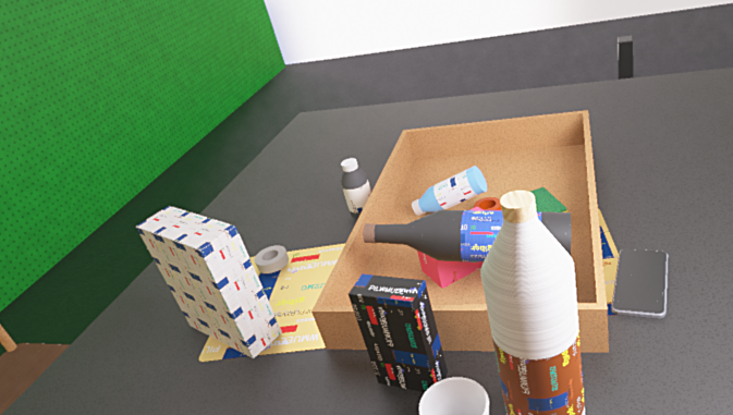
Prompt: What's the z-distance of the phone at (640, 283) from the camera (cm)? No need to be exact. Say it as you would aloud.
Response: Eighty centimetres

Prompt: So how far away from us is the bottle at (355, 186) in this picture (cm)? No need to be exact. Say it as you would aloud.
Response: One hundred thirteen centimetres

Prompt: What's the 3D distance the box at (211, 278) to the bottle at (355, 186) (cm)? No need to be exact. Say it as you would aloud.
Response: Thirty-nine centimetres

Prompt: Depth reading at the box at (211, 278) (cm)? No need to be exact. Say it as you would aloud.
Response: Eighty-two centimetres

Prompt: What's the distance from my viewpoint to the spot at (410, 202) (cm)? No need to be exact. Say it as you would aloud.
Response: One hundred seventeen centimetres

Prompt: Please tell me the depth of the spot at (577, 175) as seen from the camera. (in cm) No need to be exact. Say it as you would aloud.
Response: One hundred nine centimetres

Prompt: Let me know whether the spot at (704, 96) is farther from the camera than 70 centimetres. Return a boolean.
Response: True

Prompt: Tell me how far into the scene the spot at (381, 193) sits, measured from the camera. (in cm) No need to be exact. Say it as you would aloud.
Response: One hundred eleven centimetres

